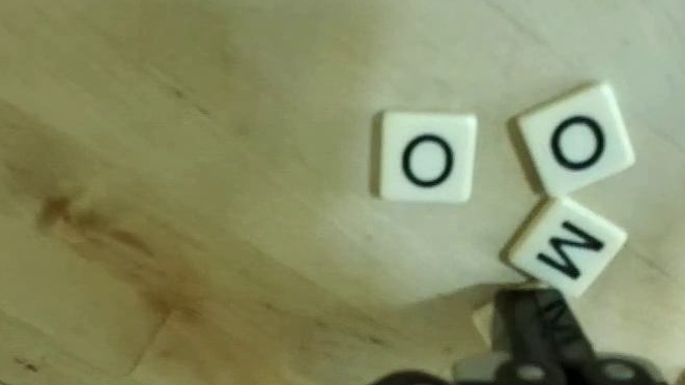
From where the camera sits, does the point at 273,355 lie nearer than the point at 460,42? (yes/no)

No

Q: distance between the point at 15,253 and the point at 460,42?

Looks like 10.6 cm.

From where this photo was taken, how far away is the point at 15,253?

About 17.1 cm.

